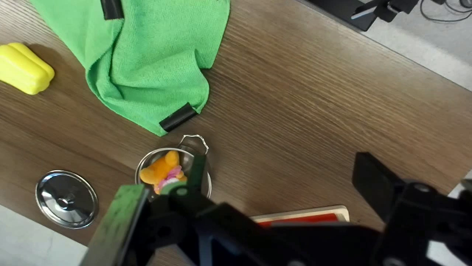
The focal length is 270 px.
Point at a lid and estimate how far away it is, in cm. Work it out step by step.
Pixel: (66, 196)
Edges: (40, 180), (93, 218)
Size in the image = √((93 − 40)² + (218 − 180)²) = 65 px
True size ≈ 9.8 cm
Distance = focal length × true size / size in the image = 270 × 9.8 / 65 = 40.7 cm
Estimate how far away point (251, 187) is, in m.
0.372
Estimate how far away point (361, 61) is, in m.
0.307
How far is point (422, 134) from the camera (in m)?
0.322
